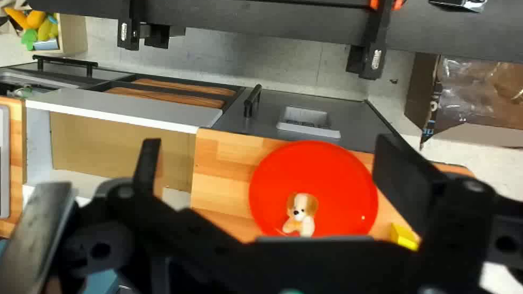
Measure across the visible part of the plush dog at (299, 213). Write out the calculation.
Physical size ≈ 4.0 cm
Endpoints: (286, 212), (314, 216)
Size in the image = √((314 − 286)² + (216 − 212)²) = 28 px
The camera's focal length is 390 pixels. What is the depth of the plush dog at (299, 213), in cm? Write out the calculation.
Depth = focal length × physical size / size in the image = 390 × 4.0 / 28 = 55.7 cm
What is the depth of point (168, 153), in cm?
74.2
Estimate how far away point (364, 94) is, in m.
1.16
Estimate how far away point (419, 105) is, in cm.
94.6
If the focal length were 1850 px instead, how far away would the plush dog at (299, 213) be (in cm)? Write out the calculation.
Depth = focal length × physical size / size in the image = 1850 × 4.0 / 28 = 264.3 cm
